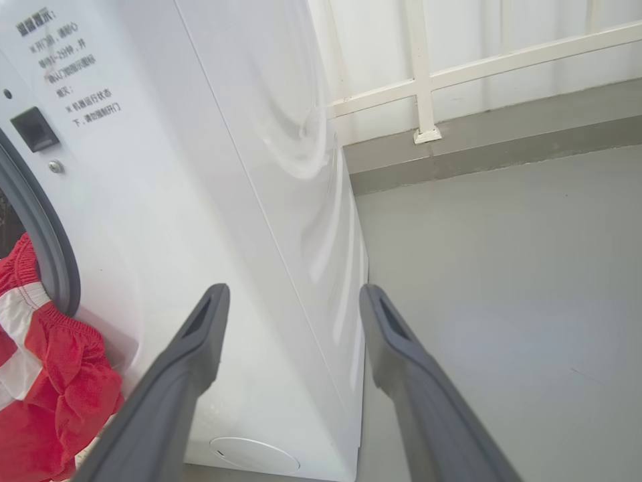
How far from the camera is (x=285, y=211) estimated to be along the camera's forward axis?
0.26 meters

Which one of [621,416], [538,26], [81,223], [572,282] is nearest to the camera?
[81,223]

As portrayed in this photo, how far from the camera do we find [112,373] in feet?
0.87

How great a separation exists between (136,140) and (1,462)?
0.29 m

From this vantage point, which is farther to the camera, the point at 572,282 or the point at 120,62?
the point at 572,282

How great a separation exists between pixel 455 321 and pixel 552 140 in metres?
0.57

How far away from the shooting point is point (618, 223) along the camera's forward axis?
0.62m

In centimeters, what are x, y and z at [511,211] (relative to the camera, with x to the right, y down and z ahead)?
(39.8, -6.2, 73.4)

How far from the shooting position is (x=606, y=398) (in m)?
0.39

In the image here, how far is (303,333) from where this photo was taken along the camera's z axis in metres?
0.26

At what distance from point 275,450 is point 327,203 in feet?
0.88

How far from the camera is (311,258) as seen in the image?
30.7 cm

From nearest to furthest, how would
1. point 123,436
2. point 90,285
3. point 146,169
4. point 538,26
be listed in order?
point 123,436 → point 146,169 → point 90,285 → point 538,26

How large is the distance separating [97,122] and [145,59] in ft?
0.12

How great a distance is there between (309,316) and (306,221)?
0.09 meters

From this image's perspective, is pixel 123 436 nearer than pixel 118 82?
Yes

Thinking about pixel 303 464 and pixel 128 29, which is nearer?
pixel 128 29

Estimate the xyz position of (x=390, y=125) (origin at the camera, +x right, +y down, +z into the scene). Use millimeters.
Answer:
(195, -328, 961)

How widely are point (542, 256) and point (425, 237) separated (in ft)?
0.68

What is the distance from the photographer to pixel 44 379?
23.8cm

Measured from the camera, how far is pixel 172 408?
5.9 cm

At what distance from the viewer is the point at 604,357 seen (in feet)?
1.42

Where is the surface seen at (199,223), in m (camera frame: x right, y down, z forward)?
(-0.063, -0.009, 0.164)
